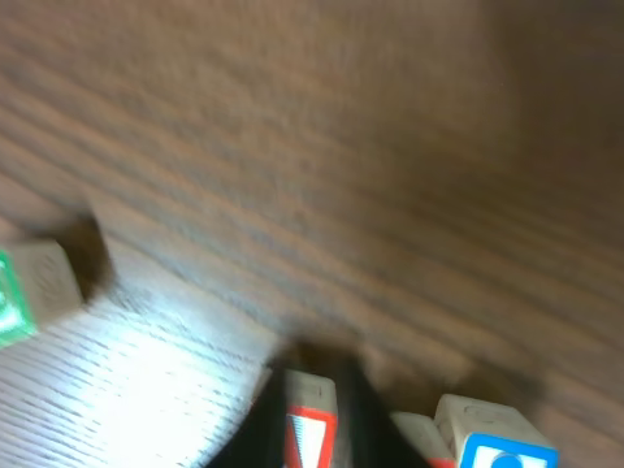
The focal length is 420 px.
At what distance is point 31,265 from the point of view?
0.143m

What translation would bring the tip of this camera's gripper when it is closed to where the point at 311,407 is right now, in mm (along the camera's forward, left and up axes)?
(39, 0, -21)

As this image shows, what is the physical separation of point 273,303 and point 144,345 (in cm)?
5.4

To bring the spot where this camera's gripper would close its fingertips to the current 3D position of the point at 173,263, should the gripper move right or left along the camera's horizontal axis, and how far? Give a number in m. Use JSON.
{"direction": "left", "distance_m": 0.054}

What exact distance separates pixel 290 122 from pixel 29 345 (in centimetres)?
13.6

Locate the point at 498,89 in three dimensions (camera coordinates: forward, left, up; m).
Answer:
(0.161, -0.072, 0.056)

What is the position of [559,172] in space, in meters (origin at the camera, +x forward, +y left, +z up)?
(0.162, -0.096, 0.024)

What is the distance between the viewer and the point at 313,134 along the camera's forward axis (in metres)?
0.163

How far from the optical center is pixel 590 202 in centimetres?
16.2

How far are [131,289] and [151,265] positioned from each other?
1.2 centimetres

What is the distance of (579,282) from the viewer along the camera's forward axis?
163 millimetres

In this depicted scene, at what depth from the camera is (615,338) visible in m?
0.163

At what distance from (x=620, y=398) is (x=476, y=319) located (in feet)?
0.213

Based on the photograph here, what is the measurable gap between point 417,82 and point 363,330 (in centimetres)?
9.8

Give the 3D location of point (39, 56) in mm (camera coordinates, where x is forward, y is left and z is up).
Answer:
(163, 106, 69)

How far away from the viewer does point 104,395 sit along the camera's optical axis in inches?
6.56

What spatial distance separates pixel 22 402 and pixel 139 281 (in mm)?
68

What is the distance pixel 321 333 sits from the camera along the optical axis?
0.539 ft

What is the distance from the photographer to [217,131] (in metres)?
0.163

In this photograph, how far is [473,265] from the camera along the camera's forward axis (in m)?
0.163

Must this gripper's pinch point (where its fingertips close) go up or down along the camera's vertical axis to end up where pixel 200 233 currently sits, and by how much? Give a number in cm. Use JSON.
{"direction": "up", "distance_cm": 3.5}

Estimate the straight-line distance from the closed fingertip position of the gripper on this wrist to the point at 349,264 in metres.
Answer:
0.074
